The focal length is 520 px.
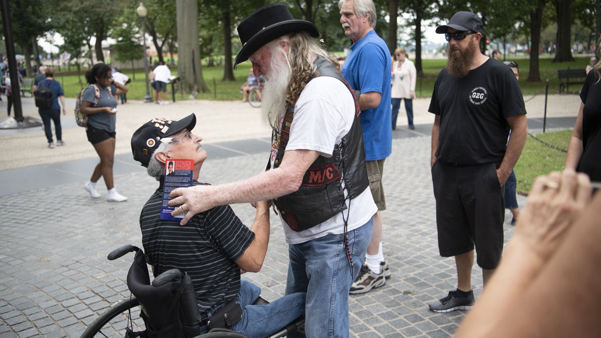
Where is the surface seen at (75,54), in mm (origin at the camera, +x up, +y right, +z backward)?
(12220, -23922, -55562)

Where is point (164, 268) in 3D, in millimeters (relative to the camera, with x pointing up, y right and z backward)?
(-453, -621, -2385)

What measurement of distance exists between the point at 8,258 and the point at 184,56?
67.8 ft

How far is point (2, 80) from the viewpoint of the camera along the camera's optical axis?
27812mm

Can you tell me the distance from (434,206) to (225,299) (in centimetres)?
463

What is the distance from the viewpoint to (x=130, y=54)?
191 ft

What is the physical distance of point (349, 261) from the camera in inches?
97.3

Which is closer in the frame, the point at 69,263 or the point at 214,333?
the point at 214,333

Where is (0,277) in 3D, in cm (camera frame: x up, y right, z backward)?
(-98, -271, -472)

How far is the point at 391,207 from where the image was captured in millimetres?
6645

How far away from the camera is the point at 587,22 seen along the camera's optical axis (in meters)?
46.5

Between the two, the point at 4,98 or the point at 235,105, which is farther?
the point at 4,98

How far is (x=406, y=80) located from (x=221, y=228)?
1125 centimetres

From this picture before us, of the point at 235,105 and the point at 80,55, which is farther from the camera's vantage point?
the point at 80,55

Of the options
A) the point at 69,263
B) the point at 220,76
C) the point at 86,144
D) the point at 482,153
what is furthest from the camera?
the point at 220,76

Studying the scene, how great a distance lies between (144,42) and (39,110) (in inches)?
452

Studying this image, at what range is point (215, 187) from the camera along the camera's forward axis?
2.16m

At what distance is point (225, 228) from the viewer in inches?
92.2

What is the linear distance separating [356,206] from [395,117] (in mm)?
10614

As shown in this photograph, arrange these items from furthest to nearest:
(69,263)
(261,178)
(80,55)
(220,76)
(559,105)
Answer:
1. (80,55)
2. (220,76)
3. (559,105)
4. (69,263)
5. (261,178)

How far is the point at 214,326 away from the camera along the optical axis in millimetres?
2359

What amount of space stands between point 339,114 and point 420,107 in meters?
16.1

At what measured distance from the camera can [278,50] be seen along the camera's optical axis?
2.30 meters
